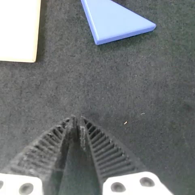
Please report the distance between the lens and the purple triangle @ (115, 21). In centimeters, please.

14.2 centimeters

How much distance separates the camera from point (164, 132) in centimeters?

14.6 centimeters

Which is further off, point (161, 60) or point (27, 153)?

point (161, 60)

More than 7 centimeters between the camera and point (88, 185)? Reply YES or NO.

YES

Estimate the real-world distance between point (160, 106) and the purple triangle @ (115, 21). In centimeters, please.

7.5 centimeters

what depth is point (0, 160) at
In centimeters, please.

13.2 centimeters

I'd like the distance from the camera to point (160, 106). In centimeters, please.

14.7 centimeters

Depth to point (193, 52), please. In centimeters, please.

15.2 centimeters

